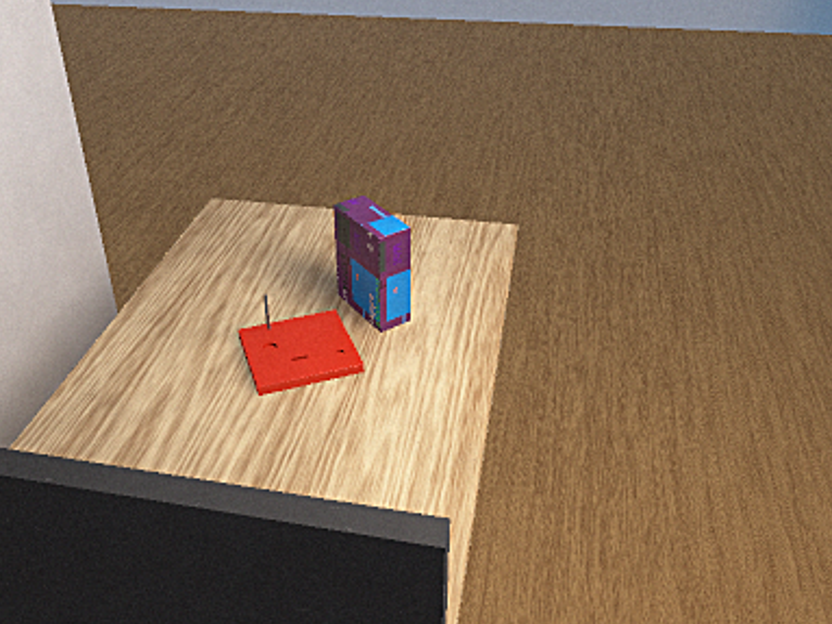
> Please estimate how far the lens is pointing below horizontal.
35°
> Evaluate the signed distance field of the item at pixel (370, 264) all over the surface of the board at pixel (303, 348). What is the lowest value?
1 in
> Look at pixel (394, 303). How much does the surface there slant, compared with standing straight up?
0°
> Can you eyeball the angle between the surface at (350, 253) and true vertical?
0°
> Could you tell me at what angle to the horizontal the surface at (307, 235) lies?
0°
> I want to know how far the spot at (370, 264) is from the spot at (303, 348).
5 in
